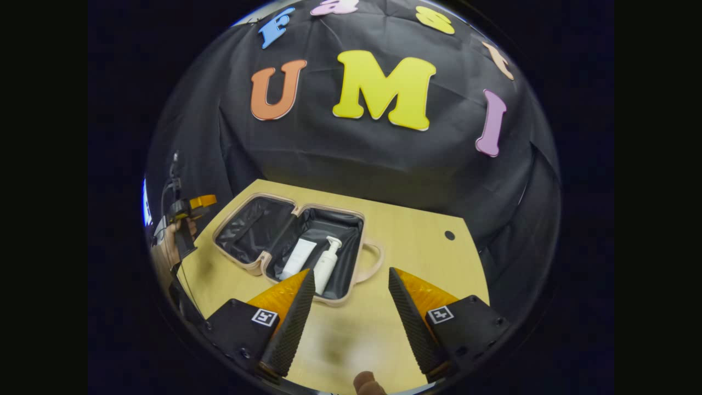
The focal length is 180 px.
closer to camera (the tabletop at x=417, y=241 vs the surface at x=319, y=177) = tabletop at x=417, y=241
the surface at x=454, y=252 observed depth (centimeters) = 52.1
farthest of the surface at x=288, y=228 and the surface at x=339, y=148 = surface at x=339, y=148
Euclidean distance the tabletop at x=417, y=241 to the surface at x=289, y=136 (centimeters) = 72.9
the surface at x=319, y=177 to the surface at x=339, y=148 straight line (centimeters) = 18.9
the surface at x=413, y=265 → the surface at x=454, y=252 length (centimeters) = 19.6
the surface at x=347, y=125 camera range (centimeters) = 59.5
